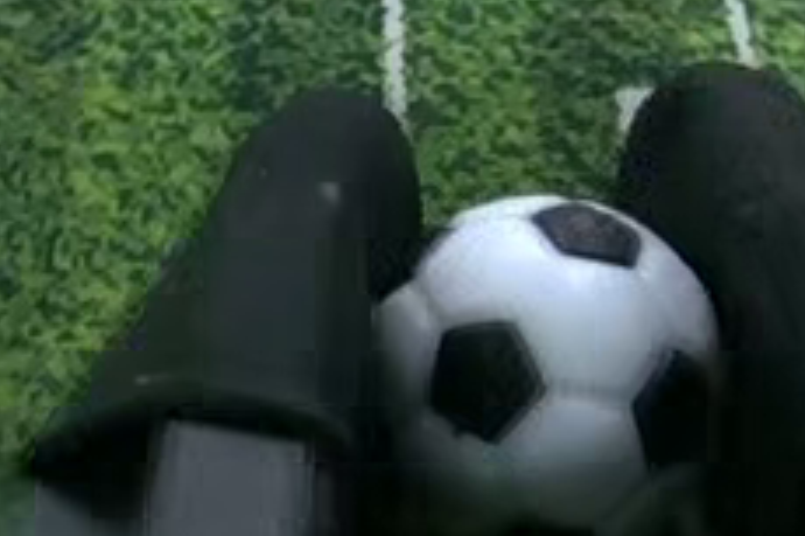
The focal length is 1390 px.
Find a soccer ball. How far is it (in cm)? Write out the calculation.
Location: (547, 376)
Opposite edges: (526, 527), (567, 197)
Apparent size = √((567 - 526)² + (527 - 197)²) = 333 px
Physical size ≈ 1.9 cm
Distance = focal length · physical size / apparent size = 1390 · 1.9 / 333 = 7.9 cm
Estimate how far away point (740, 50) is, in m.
0.12
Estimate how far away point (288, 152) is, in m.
0.08
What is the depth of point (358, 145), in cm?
8.5
